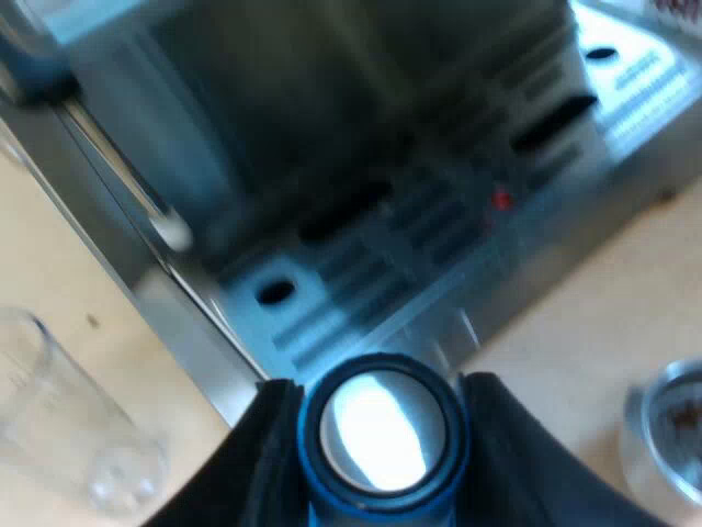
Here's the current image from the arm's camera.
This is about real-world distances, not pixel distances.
What distance separates point x=417, y=255 from point x=476, y=306? Answer in a sentence.
Between point x=417, y=255 and point x=476, y=306, the distance is 36 mm.
i need the depth for point x=417, y=255
Answer in a sentence.
From the lens, point x=417, y=255 is about 305 mm away.
Quick one: point x=125, y=329 or point x=527, y=496, which is farther out from the camera? Answer in a sentence.
Between point x=527, y=496 and point x=125, y=329, the greater distance from the camera belongs to point x=125, y=329.
What is the Euclidean distance between point x=527, y=496 and point x=660, y=77? Answer in a sentence.
The vector from point x=527, y=496 to point x=660, y=77 has a length of 327 mm.
